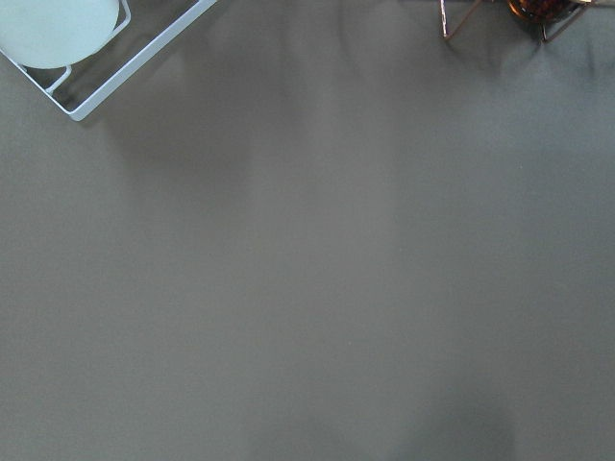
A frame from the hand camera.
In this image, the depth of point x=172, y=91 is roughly 0.346m.
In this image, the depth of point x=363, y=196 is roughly 0.347m.
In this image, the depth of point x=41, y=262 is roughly 0.323m.
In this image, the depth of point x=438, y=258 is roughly 0.345m.
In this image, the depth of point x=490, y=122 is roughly 0.363m.
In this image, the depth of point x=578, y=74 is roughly 0.374m.
